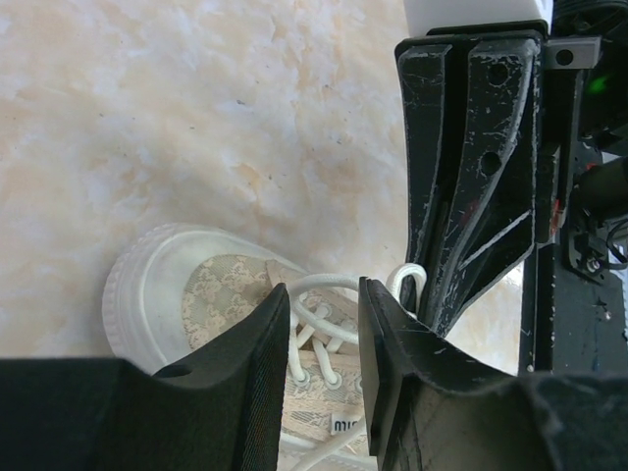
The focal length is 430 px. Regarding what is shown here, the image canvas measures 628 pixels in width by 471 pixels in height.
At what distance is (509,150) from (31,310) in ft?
0.765

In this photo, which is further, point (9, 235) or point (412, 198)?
point (9, 235)

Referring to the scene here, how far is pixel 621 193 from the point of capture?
16.67 inches

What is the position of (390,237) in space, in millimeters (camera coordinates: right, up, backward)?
(61, -2, -338)

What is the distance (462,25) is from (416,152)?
54 mm

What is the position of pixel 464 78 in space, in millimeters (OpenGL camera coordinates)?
(60, 62, -165)

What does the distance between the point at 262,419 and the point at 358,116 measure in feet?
1.054

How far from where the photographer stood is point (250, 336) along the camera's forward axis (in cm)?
9.4

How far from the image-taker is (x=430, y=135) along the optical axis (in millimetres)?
175

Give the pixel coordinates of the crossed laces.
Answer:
(328, 310)

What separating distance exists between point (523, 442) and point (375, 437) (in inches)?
3.01

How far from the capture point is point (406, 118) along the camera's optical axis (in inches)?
7.06

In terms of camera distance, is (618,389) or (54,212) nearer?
(618,389)

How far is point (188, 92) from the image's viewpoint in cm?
29.3

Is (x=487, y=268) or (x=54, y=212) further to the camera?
(x=54, y=212)

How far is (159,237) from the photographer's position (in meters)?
0.208

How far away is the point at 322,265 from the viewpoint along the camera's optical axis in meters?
0.300

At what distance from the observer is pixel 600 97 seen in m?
0.242
